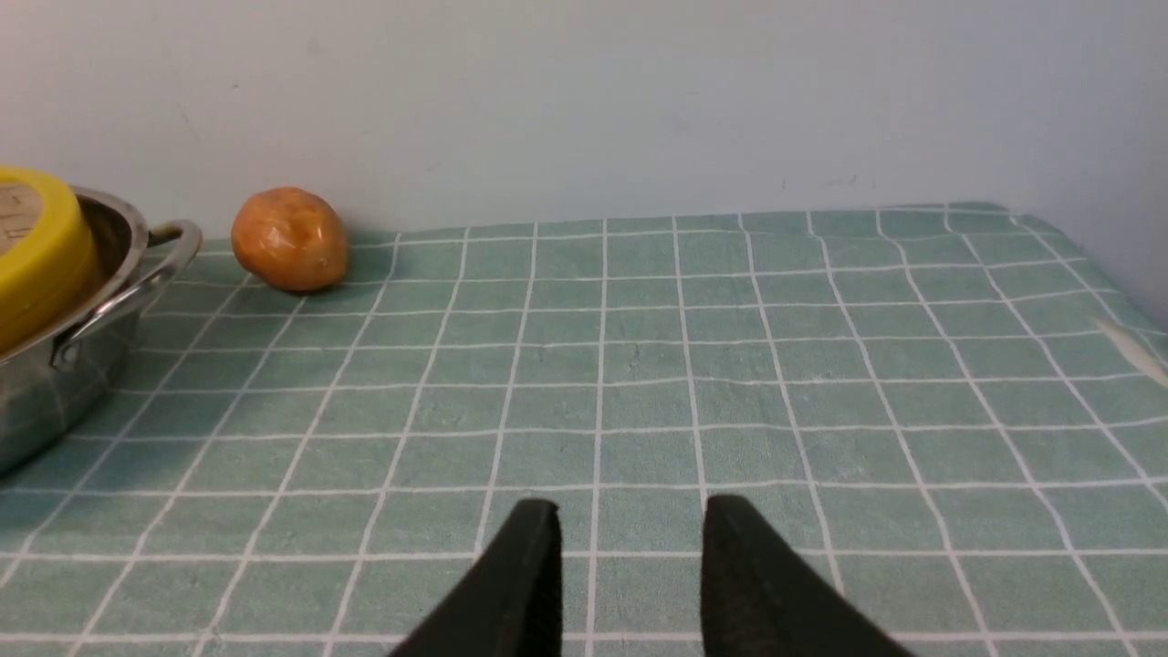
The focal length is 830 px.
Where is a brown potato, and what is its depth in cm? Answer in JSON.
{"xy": [290, 239], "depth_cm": 49.6}
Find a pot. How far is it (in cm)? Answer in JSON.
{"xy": [56, 384], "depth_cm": 37.6}
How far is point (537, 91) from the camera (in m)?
0.526
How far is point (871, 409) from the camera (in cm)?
39.3
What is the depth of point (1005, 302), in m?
0.472
